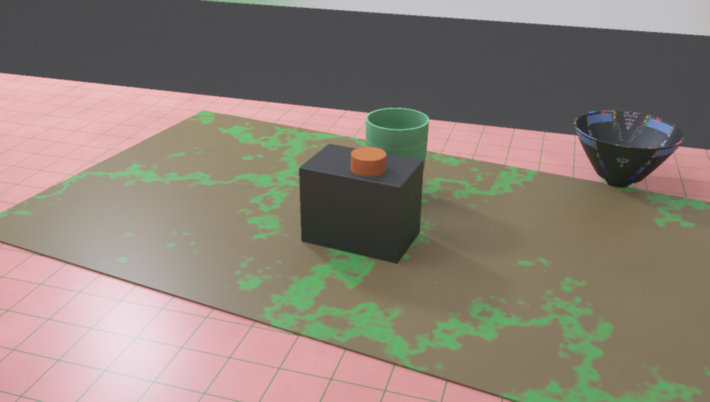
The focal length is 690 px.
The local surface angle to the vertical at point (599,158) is 31°.
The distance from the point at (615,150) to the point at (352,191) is 0.261 meters.
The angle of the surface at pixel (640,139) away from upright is 31°.
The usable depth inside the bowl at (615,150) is 0.049 meters.
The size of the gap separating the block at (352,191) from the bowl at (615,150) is 0.183 meters.
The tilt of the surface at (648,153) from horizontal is 67°.
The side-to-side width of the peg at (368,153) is 0.027 meters.
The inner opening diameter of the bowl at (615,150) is 0.098 meters.
